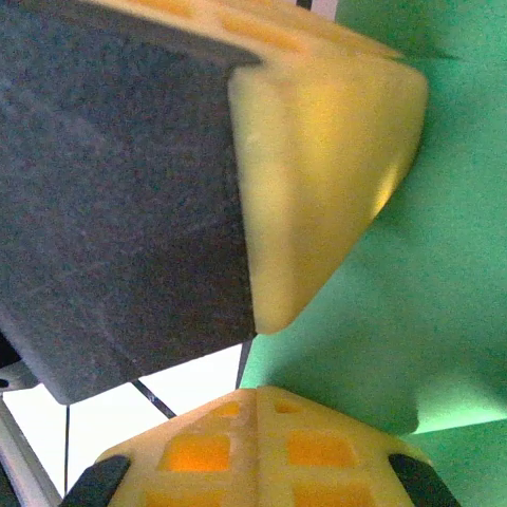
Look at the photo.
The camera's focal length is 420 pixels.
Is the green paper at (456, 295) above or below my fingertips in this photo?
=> above
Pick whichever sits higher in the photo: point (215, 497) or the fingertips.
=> the fingertips
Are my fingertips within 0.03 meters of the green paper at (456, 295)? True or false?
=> false
